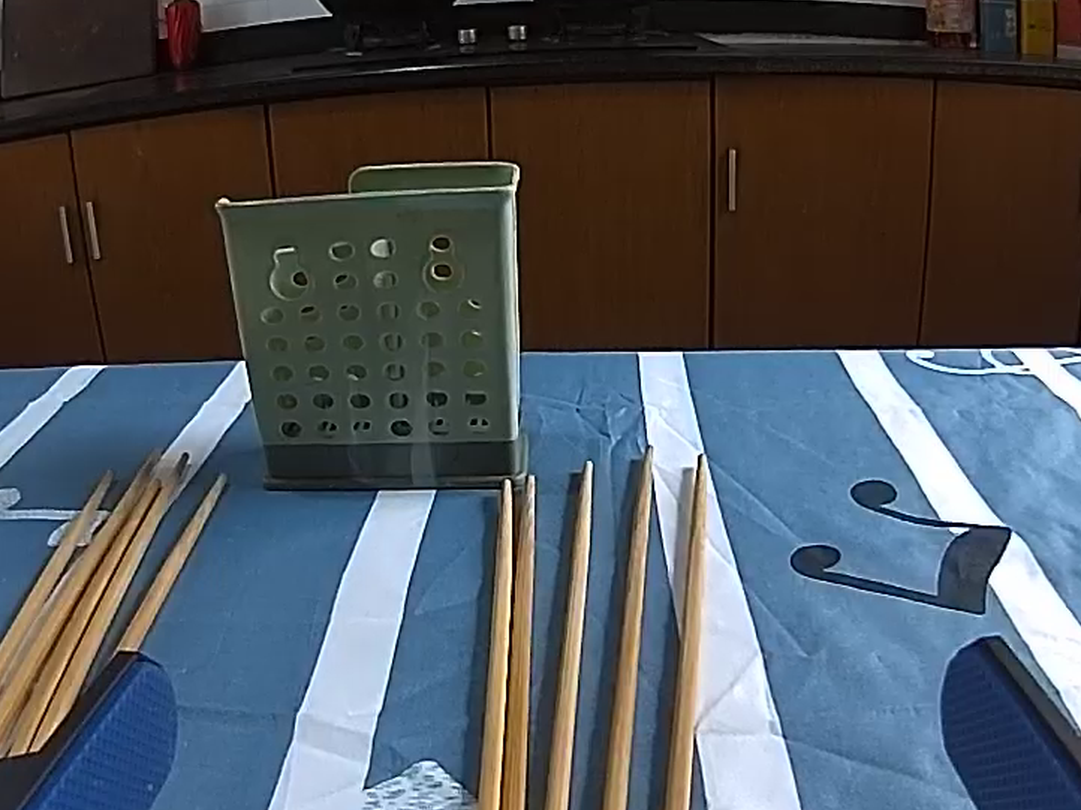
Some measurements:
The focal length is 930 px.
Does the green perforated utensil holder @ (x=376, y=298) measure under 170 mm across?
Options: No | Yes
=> Yes
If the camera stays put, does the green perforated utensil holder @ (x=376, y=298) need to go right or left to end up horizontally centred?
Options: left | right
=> right
